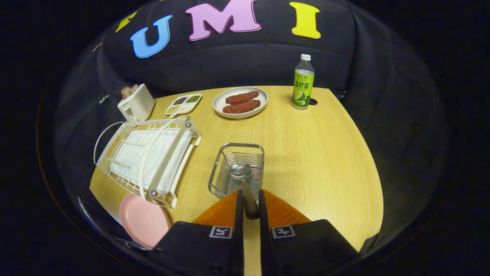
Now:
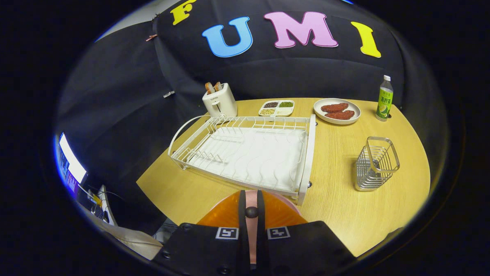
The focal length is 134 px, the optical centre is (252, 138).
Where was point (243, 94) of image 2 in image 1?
[163, 91]
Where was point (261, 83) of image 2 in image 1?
[177, 78]
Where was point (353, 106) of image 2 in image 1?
[263, 94]
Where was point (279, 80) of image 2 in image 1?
[193, 72]
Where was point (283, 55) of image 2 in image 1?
[197, 47]
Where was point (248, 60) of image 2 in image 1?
[166, 57]
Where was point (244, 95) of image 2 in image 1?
[164, 91]
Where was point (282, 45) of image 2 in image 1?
[196, 37]
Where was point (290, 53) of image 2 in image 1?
[204, 44]
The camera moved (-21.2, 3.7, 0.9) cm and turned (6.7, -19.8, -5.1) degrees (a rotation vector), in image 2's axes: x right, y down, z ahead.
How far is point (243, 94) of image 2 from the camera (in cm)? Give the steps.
Match in image 1: (163, 91)
Lens distortion: too large to triangulate
Depth ≈ 83.6 cm
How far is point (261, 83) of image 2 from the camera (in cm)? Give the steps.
Match in image 1: (177, 78)
Lens distortion: too large to triangulate
Depth ≈ 74.0 cm
